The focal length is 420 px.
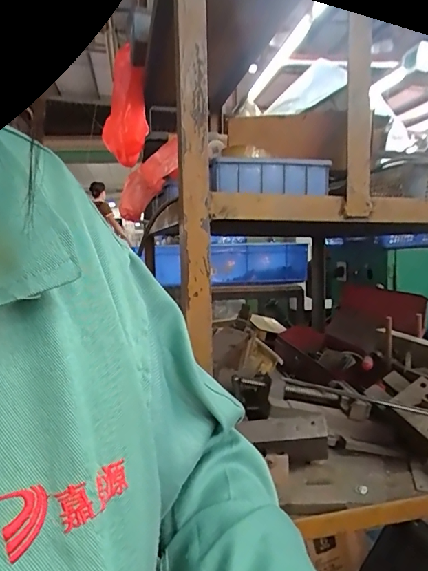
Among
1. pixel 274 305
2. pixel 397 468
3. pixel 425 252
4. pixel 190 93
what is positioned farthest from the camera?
pixel 274 305

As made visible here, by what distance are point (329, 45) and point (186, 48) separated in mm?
299

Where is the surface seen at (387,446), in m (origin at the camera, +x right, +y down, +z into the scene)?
(0.277, 0.256, 0.673)

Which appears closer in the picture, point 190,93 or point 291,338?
point 190,93

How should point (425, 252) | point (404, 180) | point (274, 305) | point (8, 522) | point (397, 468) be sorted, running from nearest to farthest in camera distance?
1. point (8, 522)
2. point (404, 180)
3. point (397, 468)
4. point (425, 252)
5. point (274, 305)

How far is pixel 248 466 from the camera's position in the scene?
293 mm

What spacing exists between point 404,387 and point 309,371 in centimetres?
31.0

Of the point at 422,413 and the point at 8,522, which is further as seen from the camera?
the point at 422,413

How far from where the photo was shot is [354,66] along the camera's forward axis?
0.465 m

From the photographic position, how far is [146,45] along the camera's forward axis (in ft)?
2.728

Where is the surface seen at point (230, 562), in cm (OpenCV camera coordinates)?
(0.8, 14.3, 21.8)

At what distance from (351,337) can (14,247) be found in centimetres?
130.9

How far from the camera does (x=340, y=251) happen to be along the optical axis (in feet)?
4.209

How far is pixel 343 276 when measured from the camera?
52.28 inches

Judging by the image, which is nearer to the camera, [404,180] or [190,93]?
[190,93]

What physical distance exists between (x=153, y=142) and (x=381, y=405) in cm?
68.6

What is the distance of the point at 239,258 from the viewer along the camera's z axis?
5.141ft

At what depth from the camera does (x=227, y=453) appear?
0.945 ft

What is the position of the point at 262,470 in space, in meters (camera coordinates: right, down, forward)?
(0.034, 0.130, 0.296)

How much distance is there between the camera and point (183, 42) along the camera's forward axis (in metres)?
0.426

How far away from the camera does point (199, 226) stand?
442mm

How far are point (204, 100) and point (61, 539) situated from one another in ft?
1.306

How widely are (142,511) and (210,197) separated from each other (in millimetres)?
316
